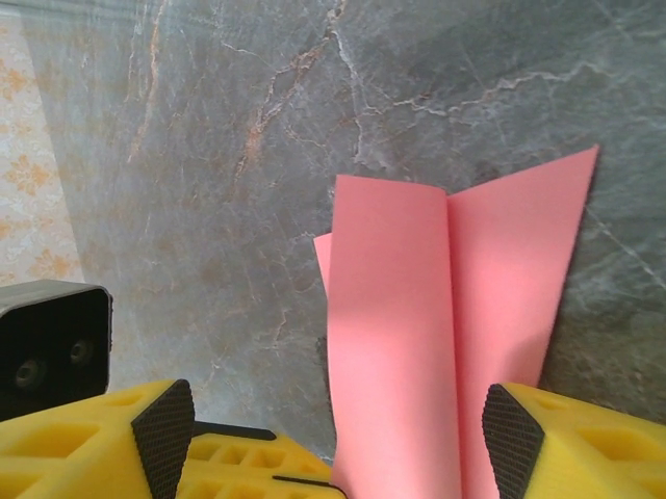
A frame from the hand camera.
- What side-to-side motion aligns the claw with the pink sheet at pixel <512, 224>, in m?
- Right: 0.039 m.
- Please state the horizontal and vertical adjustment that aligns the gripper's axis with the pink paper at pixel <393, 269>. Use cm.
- Right: 1.2 cm, up: 2.7 cm.
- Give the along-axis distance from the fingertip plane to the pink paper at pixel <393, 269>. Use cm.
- 1.2 cm.
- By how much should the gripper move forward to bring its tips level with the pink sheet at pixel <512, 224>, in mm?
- 15 mm.
